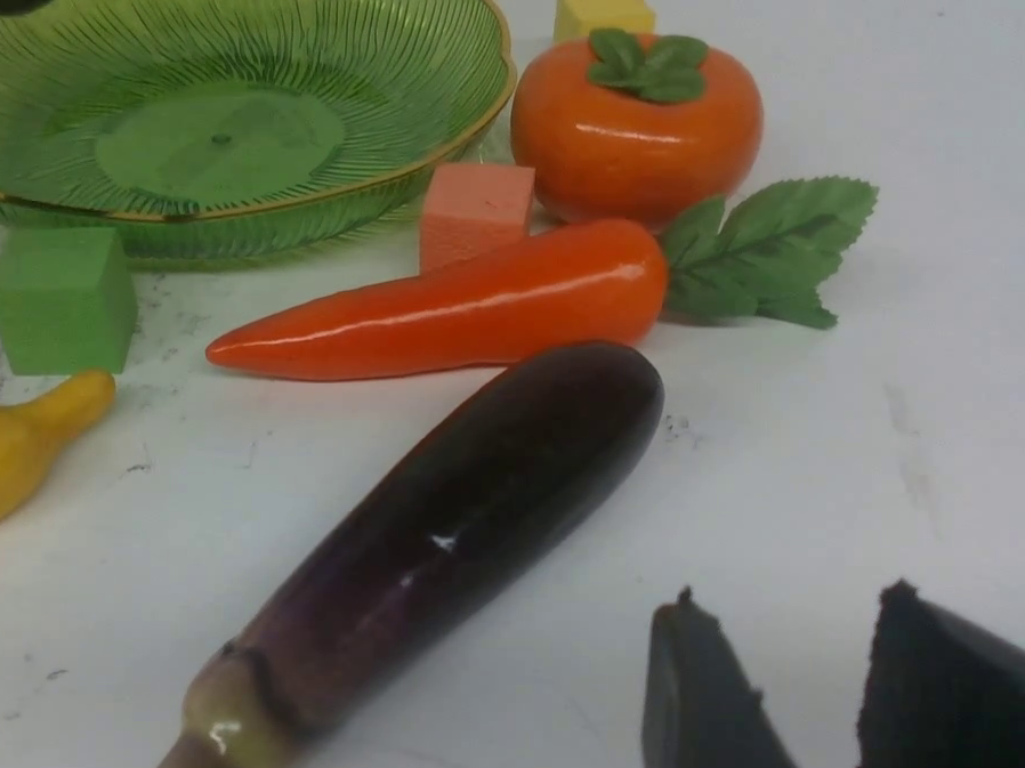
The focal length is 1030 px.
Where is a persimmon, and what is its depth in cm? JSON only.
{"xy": [636, 104], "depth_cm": 34.7}
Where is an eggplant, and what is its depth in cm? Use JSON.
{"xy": [499, 483], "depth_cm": 24.7}
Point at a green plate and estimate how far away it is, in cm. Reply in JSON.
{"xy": [225, 127], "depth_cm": 45.0}
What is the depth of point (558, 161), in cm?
35.4
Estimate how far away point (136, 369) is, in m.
0.34
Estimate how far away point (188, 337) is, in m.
0.35
